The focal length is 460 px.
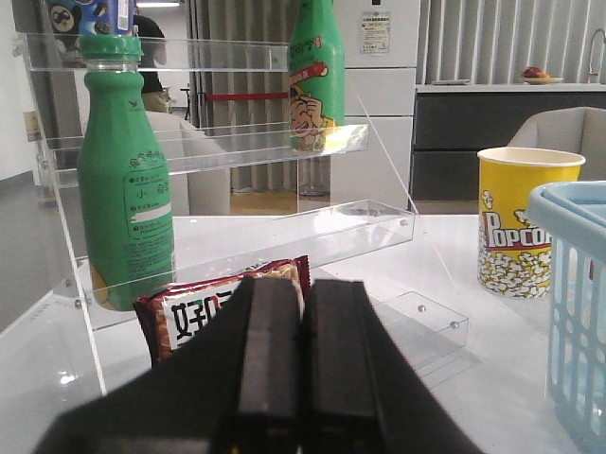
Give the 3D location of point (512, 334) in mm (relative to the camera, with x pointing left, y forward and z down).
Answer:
(-230, 515, 141)

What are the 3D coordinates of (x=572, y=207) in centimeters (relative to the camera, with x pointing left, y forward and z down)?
(-18.4, 32.0, 0.1)

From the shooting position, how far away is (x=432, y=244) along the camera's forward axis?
75.4cm

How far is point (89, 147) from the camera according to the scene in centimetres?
33.6

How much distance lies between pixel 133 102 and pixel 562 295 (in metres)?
0.352

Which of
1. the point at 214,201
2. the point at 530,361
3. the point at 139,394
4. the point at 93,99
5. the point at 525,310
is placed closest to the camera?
the point at 139,394

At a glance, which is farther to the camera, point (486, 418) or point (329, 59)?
point (329, 59)

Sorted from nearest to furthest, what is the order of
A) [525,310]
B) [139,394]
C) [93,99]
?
[139,394]
[93,99]
[525,310]

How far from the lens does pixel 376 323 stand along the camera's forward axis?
0.093m

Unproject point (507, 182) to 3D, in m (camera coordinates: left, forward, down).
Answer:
(-0.242, 0.553, -0.028)

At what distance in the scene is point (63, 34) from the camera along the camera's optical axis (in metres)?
0.431

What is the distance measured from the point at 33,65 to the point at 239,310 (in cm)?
42.6

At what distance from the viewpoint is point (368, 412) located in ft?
0.221

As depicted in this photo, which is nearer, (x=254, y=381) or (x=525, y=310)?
(x=254, y=381)

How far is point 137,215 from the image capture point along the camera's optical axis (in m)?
0.345

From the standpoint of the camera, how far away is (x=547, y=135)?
163.1 centimetres

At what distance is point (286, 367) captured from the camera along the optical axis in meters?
0.079

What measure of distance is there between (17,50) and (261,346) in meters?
0.478

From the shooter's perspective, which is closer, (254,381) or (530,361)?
(254,381)

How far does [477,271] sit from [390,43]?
2907 mm

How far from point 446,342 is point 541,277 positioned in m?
0.171

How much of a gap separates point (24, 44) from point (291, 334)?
44.5cm

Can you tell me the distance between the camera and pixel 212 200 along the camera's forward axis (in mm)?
1557
